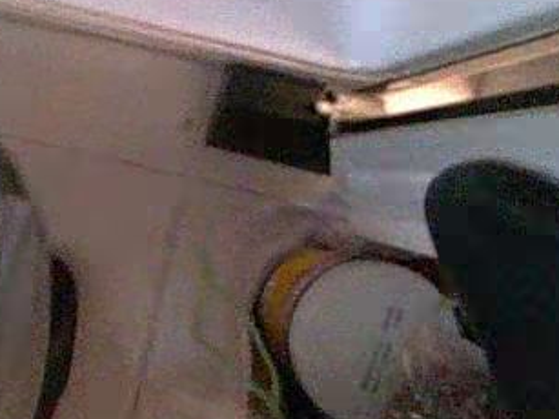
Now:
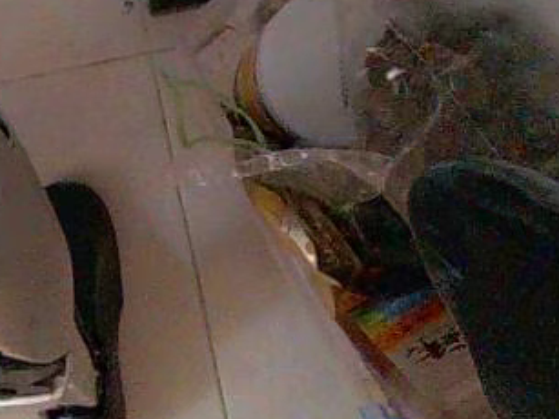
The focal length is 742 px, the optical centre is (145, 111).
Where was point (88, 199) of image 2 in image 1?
[66, 283]
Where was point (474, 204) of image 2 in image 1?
on the gripper
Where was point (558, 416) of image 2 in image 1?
on the gripper
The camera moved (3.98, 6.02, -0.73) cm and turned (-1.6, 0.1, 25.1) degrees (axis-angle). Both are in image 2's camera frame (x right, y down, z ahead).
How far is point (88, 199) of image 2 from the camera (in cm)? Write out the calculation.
Match in image 1: (66, 283)
Lens distortion: small
With the camera's turn undone = (66, 283) rotated by (1.6, -0.1, -25.1) degrees = (141, 279)
Disparity in y = 279 - 199 = 80 px
Pixels from centre = 279 - 111 = 168 px
Depth = (focal length · move down - pixels from centre · move ahead) / disparity = (742 · 6.02 - 168 · (-0.73)) / 80 = (4466.84 - (-122.64)) / 80 = 4589.48 / 80 = 57.4 cm
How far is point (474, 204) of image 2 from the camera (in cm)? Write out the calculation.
Match in image 1: it moves with the camera, so can't triangulate
Estimated depth ≈ 8.9 cm
